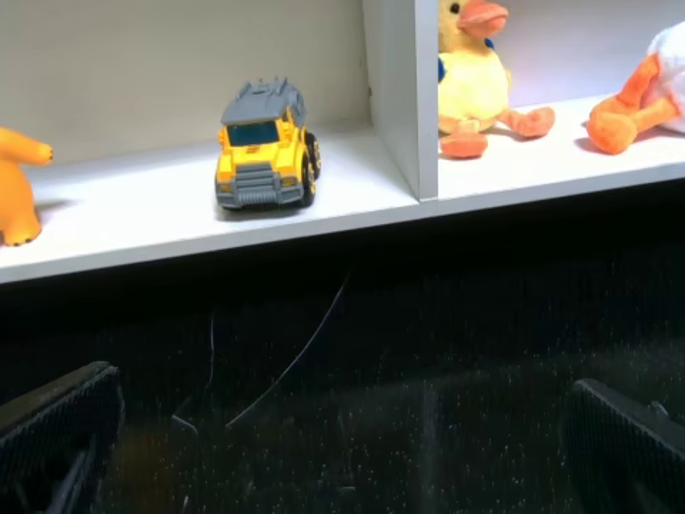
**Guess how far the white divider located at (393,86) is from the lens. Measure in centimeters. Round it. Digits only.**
34

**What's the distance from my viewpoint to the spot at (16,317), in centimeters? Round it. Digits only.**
40

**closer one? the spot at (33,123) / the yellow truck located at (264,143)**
yellow truck located at (264,143)

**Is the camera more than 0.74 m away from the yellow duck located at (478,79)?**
No.

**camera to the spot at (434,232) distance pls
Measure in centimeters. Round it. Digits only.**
45

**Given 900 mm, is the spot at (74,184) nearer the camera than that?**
Yes.

